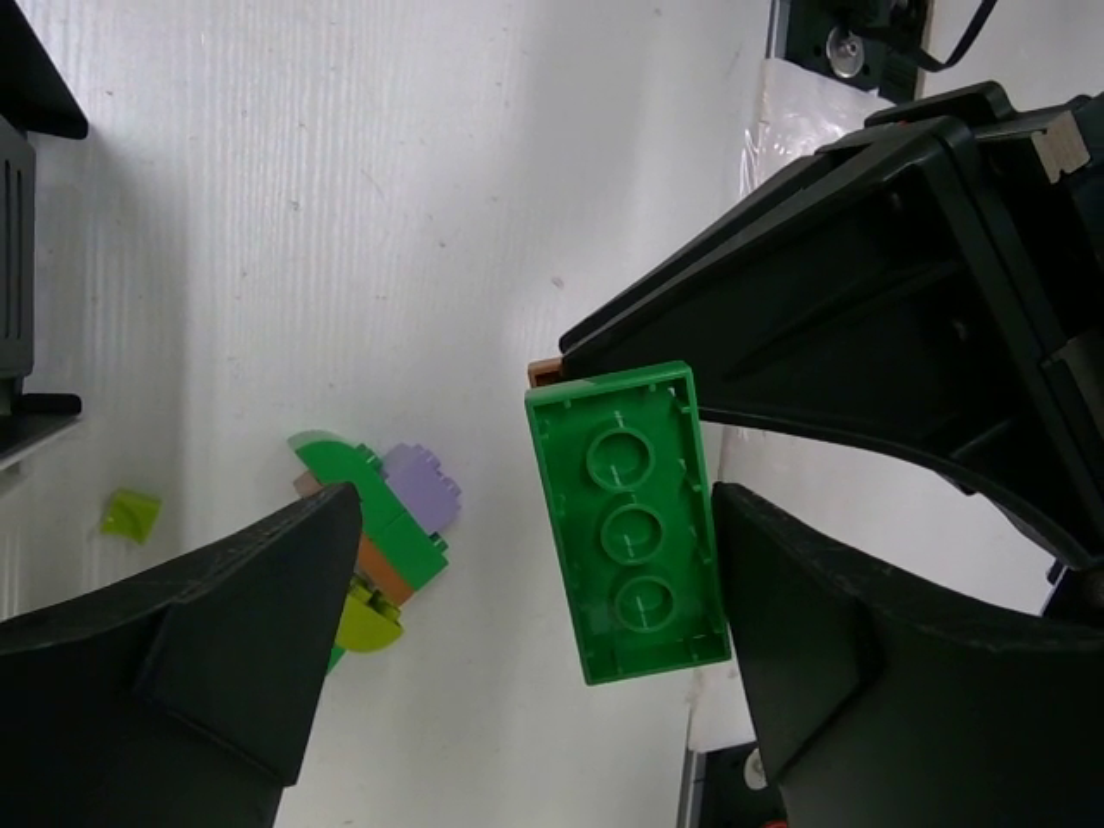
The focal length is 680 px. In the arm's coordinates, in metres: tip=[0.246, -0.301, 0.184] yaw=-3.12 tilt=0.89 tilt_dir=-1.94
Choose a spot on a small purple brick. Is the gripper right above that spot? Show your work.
Small purple brick: pixel (423, 490)
Spot straight below the gripper: (530, 497)
Error right in the image ~ 0.010 m, after correcting for the viewing angle (in raw pixels, the point is left of the landing spot)
Error up in the image ~ -0.024 m
Image right, in the arm's axes = (cos(yaw), sin(yaw)) = (cos(-3.12), sin(-3.12)) = (-1.000, -0.022)
Image up, in the arm's axes = (-sin(yaw), cos(yaw)) = (0.022, -1.000)
Move = error right * image right + error up * image up = 0.010 * (-1.000, -0.022) + (-0.024) * (0.022, -1.000) = (-0.011, 0.024) m
New position = tip + move = (0.246, -0.301) + (-0.011, 0.024) = (0.235, -0.277) m
Length of the move = sqrt((-0.011)**2 + 0.024**2) = 0.026 m
Lined up (within 0.02 m)? 0.026 >= 0.02, so no
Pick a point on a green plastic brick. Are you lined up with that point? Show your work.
Green plastic brick: pixel (614, 435)
Spot straight below the gripper: (530, 497)
Error right in the image ~ 0.008 m
Error up in the image ~ 0.015 m
Image right, in the arm's axes = (cos(yaw), sin(yaw)) = (cos(-3.12), sin(-3.12)) = (-1.000, -0.022)
Image up, in the arm's axes = (-sin(yaw), cos(yaw)) = (0.022, -1.000)
Move = error right * image right + error up * image up = 0.008 * (-1.000, -0.022) + 0.015 * (0.022, -1.000) = (-0.008, -0.015) m
New position = tip + move = (0.246, -0.301) + (-0.008, -0.015) = (0.238, -0.316) m
Length of the move = sqrt((-0.008)**2 + (-0.015)**2) = 0.017 m
Lined up (within 0.02 m)? 0.017 < 0.02, so yes
